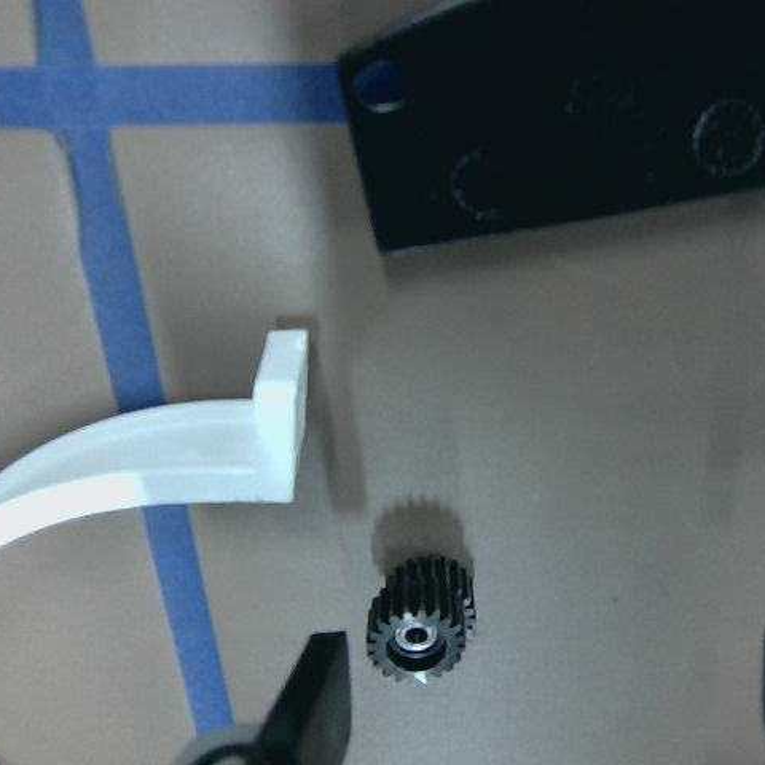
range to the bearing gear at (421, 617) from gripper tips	3 cm.
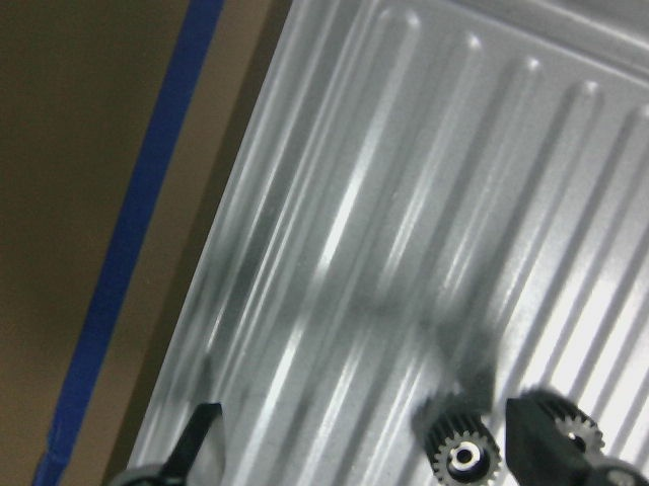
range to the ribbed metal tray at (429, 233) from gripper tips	7 cm.
